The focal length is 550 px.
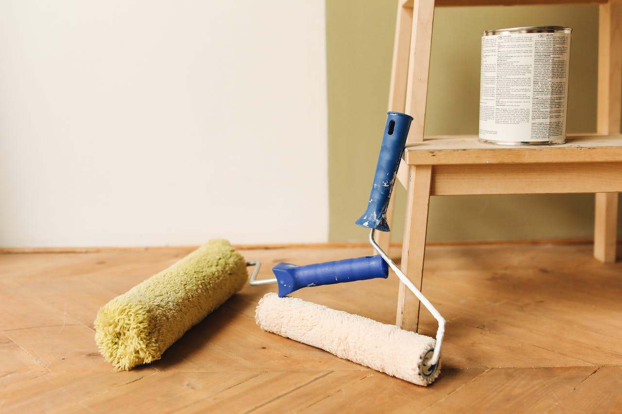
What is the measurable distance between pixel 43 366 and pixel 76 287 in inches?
12.8

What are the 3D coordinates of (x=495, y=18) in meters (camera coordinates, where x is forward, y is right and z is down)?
(1.18, 0.39, -0.40)

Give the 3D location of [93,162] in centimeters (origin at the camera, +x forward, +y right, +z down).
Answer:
(126, -49, -10)

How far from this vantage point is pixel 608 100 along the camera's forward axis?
3.48 feet

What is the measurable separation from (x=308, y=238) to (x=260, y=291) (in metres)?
0.30

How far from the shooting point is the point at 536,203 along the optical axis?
1265 millimetres

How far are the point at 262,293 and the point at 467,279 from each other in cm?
39

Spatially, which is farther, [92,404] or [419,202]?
[419,202]

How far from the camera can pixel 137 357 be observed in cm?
72

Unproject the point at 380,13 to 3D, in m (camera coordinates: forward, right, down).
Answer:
(1.18, 0.15, -0.41)

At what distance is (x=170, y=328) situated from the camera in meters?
0.76

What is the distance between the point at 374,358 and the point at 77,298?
58 cm

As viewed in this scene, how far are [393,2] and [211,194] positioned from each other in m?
0.58

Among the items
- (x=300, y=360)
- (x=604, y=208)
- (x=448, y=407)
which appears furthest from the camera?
(x=604, y=208)

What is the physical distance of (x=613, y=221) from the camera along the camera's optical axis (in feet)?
3.72

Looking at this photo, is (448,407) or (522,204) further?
(522,204)

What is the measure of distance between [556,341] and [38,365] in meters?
0.72

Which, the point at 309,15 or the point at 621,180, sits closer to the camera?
the point at 621,180

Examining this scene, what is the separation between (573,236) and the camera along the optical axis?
4.19 ft

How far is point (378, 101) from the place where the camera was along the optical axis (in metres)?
1.22

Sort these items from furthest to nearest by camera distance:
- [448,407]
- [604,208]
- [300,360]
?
1. [604,208]
2. [300,360]
3. [448,407]

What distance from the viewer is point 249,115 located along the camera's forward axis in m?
1.23

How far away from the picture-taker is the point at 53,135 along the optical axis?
1243 millimetres
